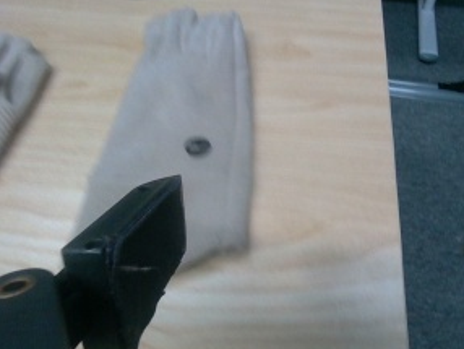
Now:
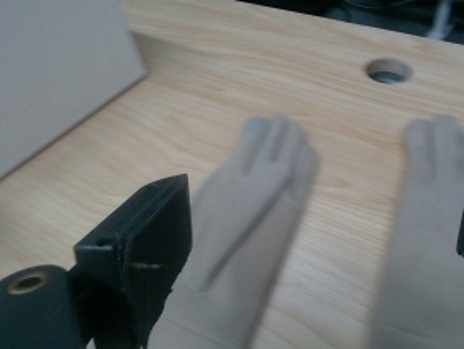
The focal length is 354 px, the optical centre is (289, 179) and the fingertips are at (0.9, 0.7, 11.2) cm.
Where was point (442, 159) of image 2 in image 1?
[169, 39]
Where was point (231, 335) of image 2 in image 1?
out of view
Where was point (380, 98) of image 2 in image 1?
[127, 9]
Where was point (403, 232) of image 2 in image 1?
[127, 104]
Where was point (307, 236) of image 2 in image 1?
[34, 134]
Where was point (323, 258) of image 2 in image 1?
[51, 148]
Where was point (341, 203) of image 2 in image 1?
[75, 101]
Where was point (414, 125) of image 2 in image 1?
[153, 22]
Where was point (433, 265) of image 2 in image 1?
[155, 123]
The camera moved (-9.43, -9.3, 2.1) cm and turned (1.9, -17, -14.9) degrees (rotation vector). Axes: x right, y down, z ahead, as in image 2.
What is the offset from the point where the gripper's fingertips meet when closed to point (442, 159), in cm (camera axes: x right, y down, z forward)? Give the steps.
Match in image 1: (169, 39)
Lens distortion: small
With the camera's turn undone = (169, 39) rotated by (-1.9, 17, 14.9) degrees = (314, 46)
Parallax in x = 314 − 442 = -128 px
Pixels from centre = 314 − 289 = 25 px
Depth = (focal length × move right − pixels from centre × move ahead) ÷ parallax = (354 × (-9.43) − 25 × 2.1) ÷ (-128) = (-3338.22 − 52.5) ÷ (-128) = -3390.72 ÷ (-128) = 26.5 cm
Right of the camera = (x − centre x) × depth ÷ focal length = (442 − 289) × 26.5 ÷ 354 = 11.5 cm
Down from the camera = (y − centre y) × depth ÷ focal length = (159 − 179) × 26.5 ÷ 354 = -1.5 cm
Offset = (right, down, depth) − fingertips = (11.5, -1.5, 26.5) − (0.9, 0.7, 11.2) = (10.6, -2.2, 15.3) cm
Between the fingers? no
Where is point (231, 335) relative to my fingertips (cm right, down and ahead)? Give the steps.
Match in image 1: out of view, so can't triangulate
Estimated depth ≈ 20.6 cm
Right of the camera = (x − centre x) × depth ÷ focal length = (231 − 289) × 20.6 ÷ 354 = -3.4 cm
Down from the camera = (y − centre y) × depth ÷ focal length = (335 − 179) × 20.6 ÷ 354 = 9.1 cm
Offset = (right, down, depth) − fingertips = (-3.4, 9.1, 20.6) − (0.9, 0.7, 11.2) = (-4.3, 8.4, 9.4) cm
Between the fingers? no
